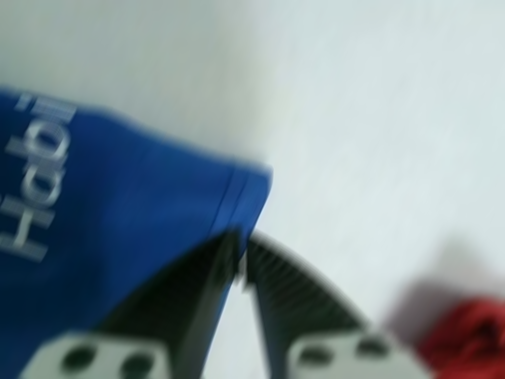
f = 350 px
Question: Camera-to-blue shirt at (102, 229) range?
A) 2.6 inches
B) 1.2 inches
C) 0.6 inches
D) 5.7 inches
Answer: D

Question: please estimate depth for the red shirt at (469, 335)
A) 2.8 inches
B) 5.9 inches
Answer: B

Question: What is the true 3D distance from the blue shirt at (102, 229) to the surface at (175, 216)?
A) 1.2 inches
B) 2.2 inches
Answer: A

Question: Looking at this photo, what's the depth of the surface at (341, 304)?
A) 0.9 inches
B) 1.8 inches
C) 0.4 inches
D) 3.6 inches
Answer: D

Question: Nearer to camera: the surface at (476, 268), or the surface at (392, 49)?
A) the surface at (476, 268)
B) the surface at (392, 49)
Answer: B

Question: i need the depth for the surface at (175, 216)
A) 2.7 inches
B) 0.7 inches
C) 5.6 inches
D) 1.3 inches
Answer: C

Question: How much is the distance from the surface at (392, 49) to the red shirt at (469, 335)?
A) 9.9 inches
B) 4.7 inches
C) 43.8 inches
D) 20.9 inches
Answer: B

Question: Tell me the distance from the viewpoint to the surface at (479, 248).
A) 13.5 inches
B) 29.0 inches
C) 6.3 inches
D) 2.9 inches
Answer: C

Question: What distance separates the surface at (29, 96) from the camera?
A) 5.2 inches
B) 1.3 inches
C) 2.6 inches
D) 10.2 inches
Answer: A

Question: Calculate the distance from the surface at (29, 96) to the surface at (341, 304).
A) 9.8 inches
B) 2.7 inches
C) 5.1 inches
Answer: C

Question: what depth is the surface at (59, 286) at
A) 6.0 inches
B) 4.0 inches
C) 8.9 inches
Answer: A

